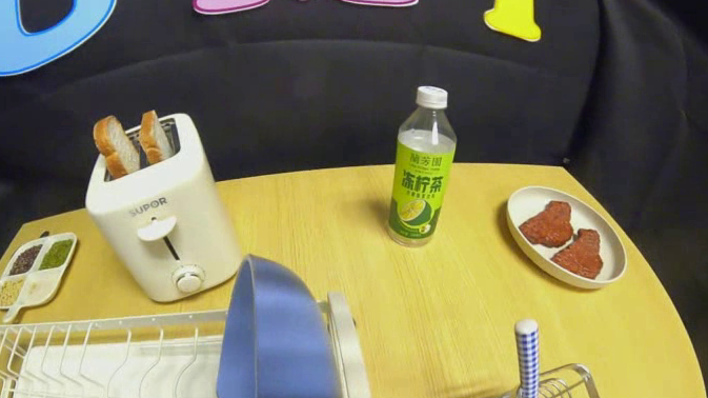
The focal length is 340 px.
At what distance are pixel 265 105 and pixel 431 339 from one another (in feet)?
1.473

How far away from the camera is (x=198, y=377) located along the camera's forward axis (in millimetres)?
245

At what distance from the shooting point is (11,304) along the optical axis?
0.911 feet

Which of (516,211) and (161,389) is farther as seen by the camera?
(516,211)

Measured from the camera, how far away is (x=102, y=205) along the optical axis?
236 millimetres

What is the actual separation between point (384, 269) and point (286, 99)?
1.130 ft

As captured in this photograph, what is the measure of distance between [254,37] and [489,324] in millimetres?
528

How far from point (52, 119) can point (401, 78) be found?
584mm

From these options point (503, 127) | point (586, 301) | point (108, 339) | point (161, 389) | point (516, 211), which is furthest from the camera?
point (503, 127)

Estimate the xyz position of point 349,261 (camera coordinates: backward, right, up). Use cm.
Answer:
(-38.2, -0.4, -8.0)

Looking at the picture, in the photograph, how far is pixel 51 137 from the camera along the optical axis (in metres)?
0.409

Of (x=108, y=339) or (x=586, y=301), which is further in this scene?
(x=586, y=301)

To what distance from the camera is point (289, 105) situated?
21.16 inches

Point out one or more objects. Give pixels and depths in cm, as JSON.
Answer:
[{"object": "wooden table", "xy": [440, 312], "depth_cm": 32.9}, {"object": "tea bottle", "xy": [424, 171], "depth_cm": 33.9}, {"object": "small seasoning tray", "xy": [35, 267], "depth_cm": 33.6}, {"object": "toaster", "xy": [160, 219], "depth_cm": 26.0}]

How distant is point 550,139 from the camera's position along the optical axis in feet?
2.452

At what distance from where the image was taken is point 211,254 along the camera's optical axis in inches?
12.43

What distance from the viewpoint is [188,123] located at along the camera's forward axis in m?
0.354

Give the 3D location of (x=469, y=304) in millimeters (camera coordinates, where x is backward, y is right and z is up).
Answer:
(-339, 128, -121)
